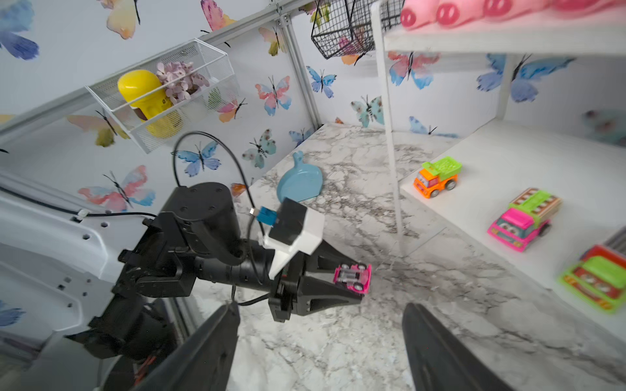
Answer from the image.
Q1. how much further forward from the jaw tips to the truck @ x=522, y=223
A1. 3.9 in

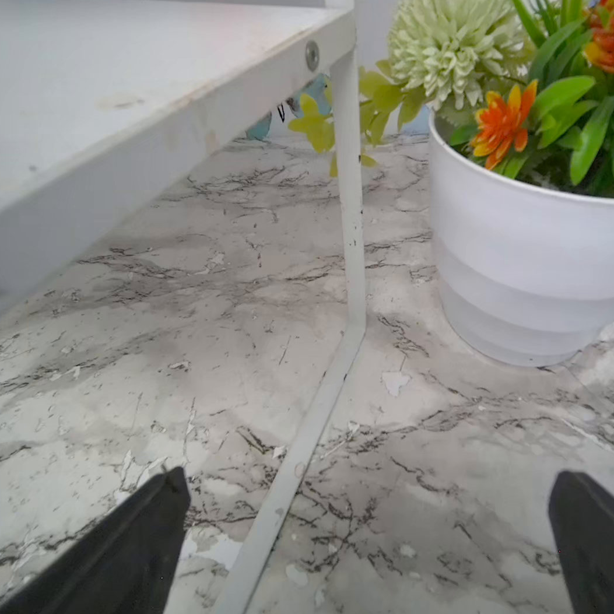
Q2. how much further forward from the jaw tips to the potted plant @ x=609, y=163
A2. 3.9 in

